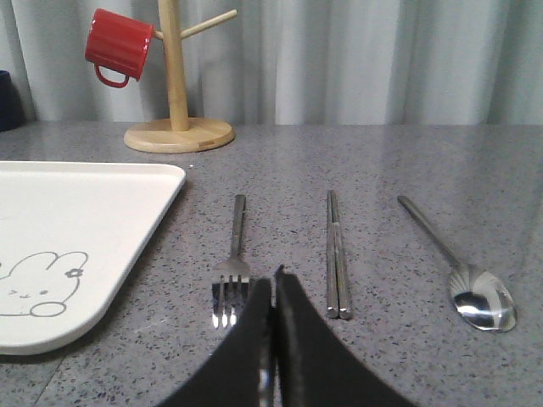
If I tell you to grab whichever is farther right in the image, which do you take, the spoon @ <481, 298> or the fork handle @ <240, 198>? The spoon
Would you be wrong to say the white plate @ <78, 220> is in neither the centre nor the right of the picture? No
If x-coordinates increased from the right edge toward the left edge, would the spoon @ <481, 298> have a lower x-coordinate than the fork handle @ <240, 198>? Yes
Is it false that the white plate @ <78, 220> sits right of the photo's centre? Yes
